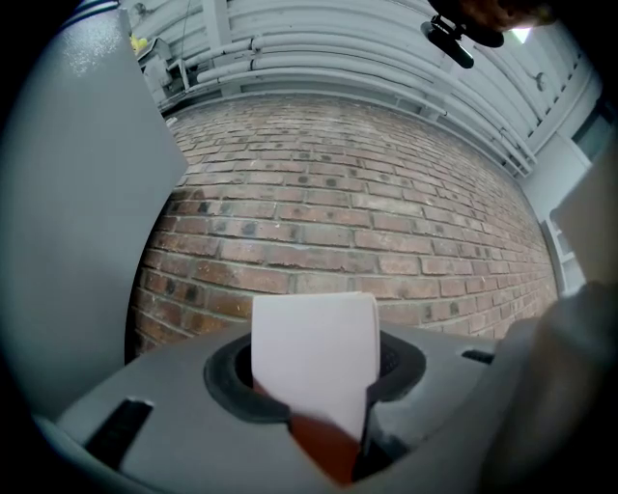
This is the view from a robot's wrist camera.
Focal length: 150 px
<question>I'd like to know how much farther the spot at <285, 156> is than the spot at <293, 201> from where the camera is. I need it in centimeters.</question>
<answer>7.3</answer>
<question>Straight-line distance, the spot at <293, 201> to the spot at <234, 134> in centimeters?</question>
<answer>50.0</answer>
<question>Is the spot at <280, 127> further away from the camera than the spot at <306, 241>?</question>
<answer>yes</answer>
